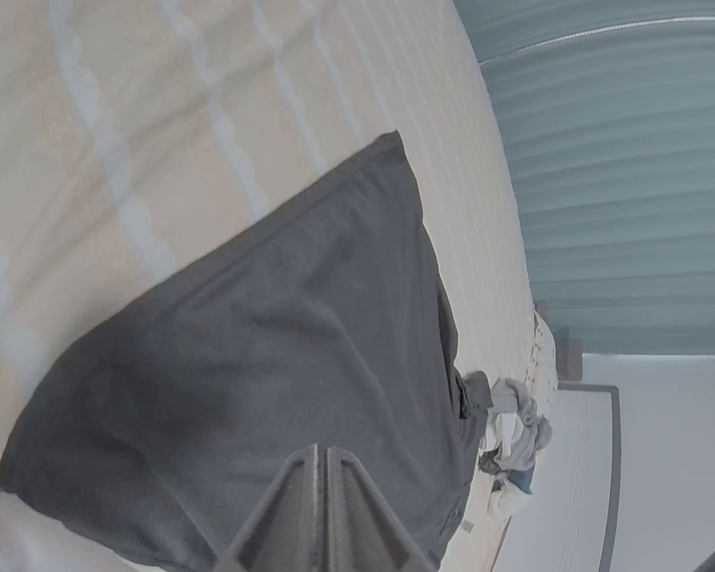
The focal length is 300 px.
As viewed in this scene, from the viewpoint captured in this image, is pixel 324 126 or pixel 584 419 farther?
pixel 584 419

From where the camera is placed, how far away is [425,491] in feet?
1.239

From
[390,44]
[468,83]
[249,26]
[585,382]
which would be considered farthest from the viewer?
[585,382]

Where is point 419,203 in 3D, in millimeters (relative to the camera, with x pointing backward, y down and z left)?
(-369, -101, -76)

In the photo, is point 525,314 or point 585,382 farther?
point 585,382

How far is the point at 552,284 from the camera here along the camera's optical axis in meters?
1.642

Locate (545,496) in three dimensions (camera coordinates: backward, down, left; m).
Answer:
(-1.037, 0.874, -0.829)

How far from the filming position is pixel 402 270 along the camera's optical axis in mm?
328

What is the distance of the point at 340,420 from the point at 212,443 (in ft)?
0.377

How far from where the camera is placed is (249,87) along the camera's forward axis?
188 mm

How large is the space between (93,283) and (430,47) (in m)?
0.718

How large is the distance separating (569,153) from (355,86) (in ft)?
4.779

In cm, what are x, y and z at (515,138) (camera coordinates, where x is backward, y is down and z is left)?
(-135.1, -71.8, -78.1)

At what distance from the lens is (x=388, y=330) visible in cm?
30.2

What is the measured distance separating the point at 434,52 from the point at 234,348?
707 mm

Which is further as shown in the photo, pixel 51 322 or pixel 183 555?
pixel 183 555

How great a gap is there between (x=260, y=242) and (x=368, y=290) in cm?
12.0

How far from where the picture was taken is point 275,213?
197 millimetres

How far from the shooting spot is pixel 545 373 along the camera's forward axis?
1.173 m

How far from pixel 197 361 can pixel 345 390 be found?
13.3cm

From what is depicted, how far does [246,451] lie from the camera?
0.544 feet

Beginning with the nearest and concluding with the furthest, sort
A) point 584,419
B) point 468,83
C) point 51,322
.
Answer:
point 51,322 → point 468,83 → point 584,419

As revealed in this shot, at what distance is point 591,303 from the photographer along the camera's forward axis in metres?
1.566
